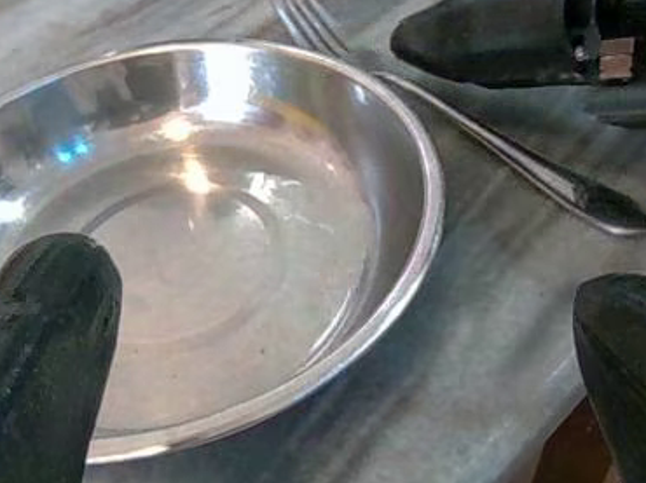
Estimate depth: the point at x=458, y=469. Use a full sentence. The point at x=458, y=469 lies at roughly 16.1 cm from the camera.
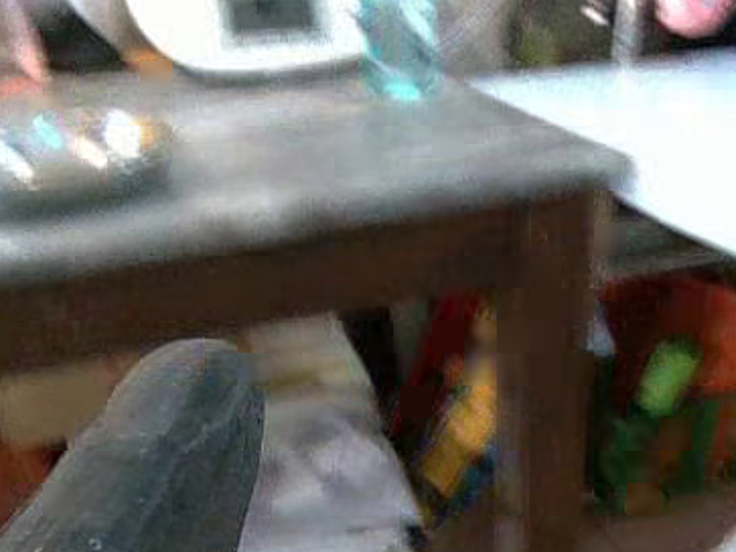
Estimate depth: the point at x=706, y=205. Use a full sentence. The point at x=706, y=205 lies at roughly 52.8 cm from the camera.
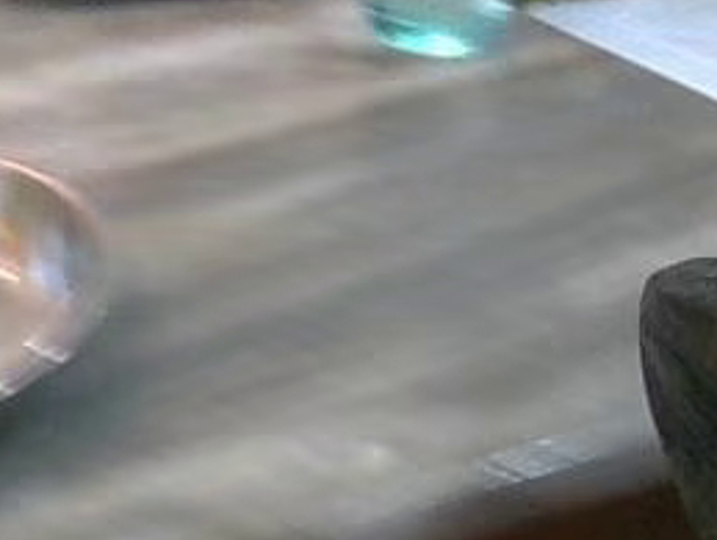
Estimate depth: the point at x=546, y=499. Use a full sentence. The point at x=546, y=499 lies at roughly 28.1 cm from the camera.
